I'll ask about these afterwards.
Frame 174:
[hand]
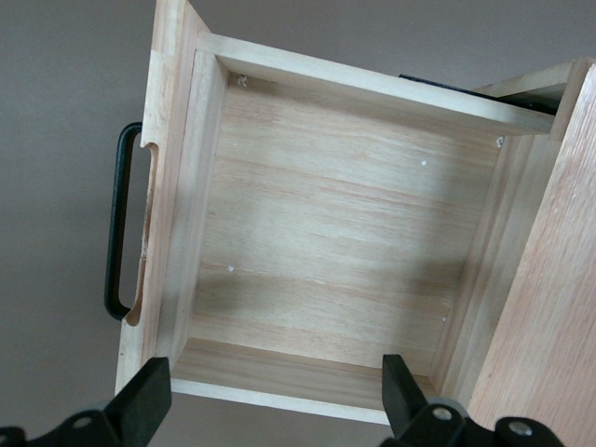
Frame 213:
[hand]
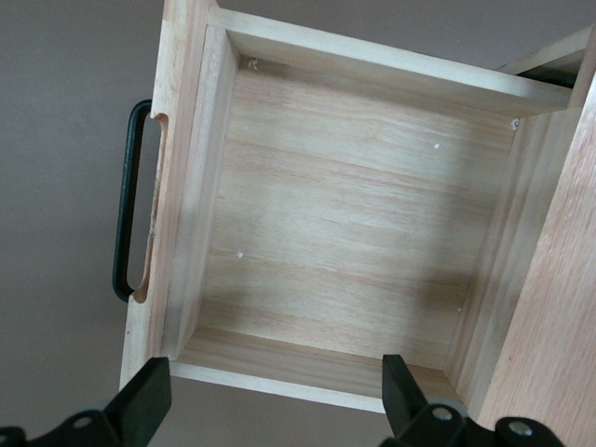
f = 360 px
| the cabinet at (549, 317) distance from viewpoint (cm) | 23.8 |
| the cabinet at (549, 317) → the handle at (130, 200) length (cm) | 31.8 |
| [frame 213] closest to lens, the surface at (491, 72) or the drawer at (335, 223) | surface at (491, 72) |
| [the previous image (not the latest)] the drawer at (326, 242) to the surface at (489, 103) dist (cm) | 18.1 |
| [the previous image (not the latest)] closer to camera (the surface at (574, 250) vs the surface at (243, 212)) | surface at (574, 250) |
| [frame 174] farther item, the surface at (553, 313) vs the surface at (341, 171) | surface at (341, 171) |
